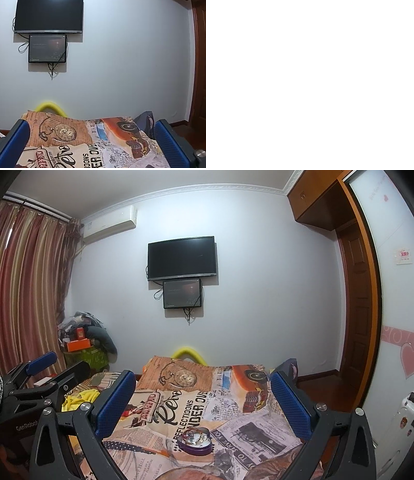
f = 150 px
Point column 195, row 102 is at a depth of 2.0 meters.
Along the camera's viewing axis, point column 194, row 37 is 2.0 meters out.
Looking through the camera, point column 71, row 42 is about 1.6 meters away.
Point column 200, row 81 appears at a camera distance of 1.9 meters.
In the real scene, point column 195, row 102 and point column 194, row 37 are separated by 1.0 meters, point to point.
